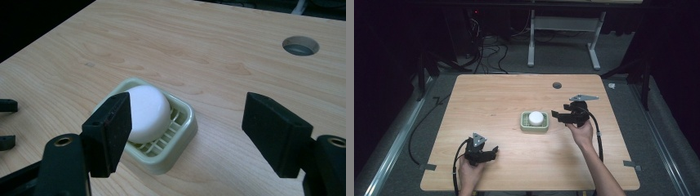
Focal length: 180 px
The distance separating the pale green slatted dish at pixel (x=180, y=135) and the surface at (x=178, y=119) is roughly 28 mm.
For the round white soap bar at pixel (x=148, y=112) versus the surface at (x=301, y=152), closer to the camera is the surface at (x=301, y=152).
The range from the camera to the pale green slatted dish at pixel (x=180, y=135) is 190 mm.
